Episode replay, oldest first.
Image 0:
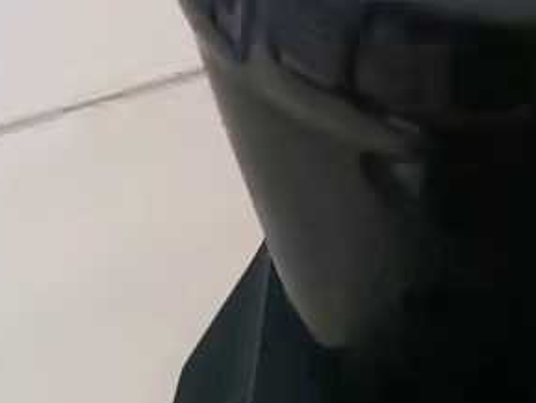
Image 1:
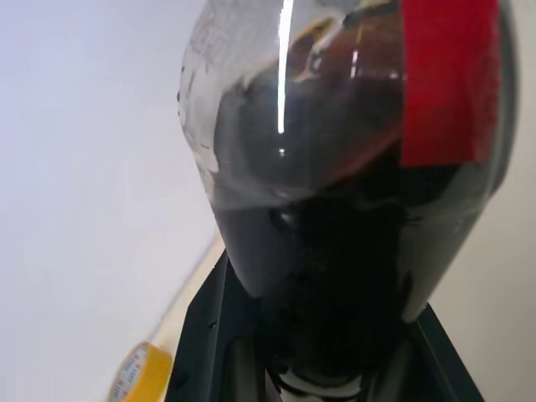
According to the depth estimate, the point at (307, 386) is 67mm from the camera.
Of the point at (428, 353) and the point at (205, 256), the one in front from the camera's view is the point at (428, 353).
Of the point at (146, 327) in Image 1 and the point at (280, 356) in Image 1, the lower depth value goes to the point at (280, 356) in Image 1.
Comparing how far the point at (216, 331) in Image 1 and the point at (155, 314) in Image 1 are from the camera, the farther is the point at (155, 314) in Image 1.
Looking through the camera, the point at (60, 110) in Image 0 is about 223mm away.
